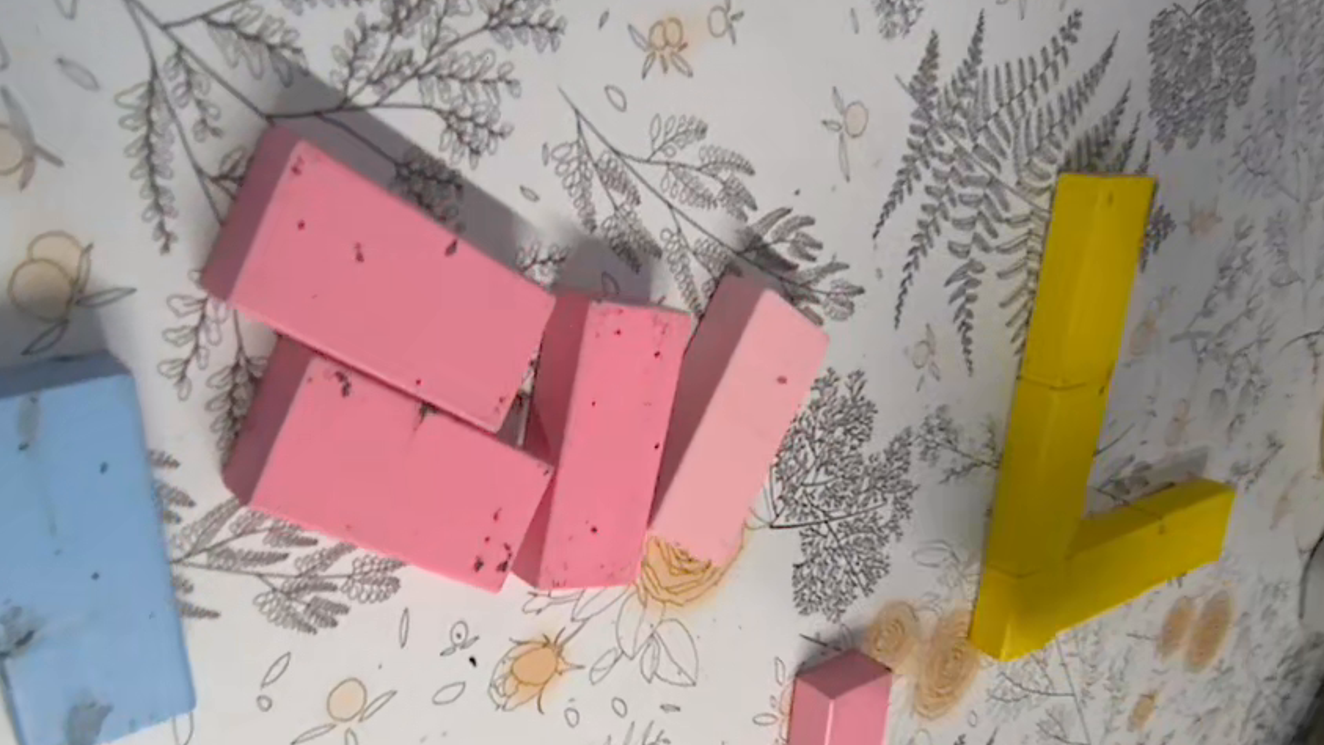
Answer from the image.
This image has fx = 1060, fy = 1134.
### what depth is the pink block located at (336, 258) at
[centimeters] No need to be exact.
18 centimeters.

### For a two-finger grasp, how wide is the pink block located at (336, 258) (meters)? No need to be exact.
0.03 meters.

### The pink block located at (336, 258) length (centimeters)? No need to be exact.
6 centimeters.

